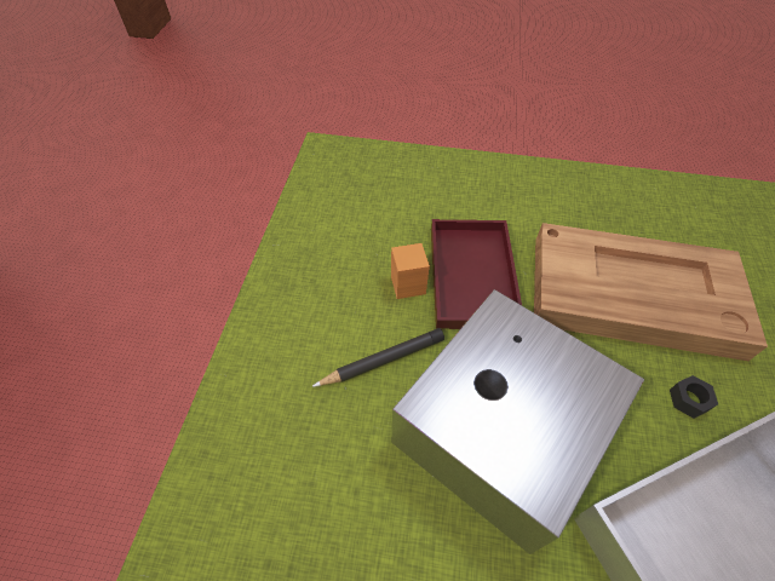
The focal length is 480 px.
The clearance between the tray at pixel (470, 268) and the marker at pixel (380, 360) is 0.5 cm.
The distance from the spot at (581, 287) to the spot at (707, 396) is 15.1 cm.
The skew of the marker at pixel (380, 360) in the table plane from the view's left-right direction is 25 deg.
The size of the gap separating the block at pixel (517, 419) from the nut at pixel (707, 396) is 6.5 cm.
